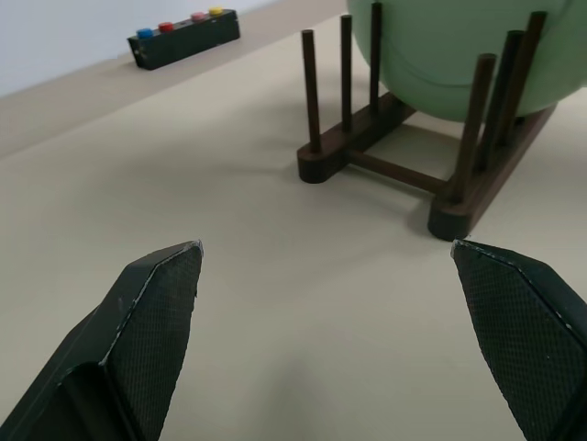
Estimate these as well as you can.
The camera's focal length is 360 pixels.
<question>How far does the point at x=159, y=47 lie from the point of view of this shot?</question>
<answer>About 0.531 meters.</answer>
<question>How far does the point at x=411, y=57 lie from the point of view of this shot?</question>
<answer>About 0.249 meters.</answer>
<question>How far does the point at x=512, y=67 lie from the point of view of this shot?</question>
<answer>About 0.194 meters.</answer>
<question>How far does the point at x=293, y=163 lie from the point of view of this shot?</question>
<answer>About 0.291 meters.</answer>
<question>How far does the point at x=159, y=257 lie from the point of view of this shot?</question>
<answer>About 0.081 meters.</answer>
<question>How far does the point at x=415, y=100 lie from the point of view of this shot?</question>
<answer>About 0.271 meters.</answer>
